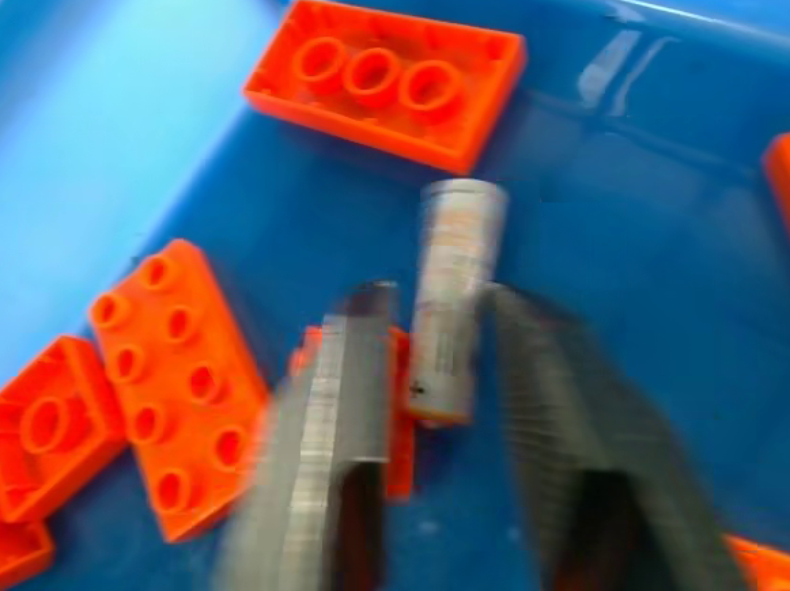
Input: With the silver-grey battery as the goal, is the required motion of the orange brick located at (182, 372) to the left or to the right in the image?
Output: right
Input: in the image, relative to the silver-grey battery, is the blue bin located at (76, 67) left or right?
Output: left
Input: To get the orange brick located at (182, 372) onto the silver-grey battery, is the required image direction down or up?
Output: up
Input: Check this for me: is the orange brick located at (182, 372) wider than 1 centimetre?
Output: yes
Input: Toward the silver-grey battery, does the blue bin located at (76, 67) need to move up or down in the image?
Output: down
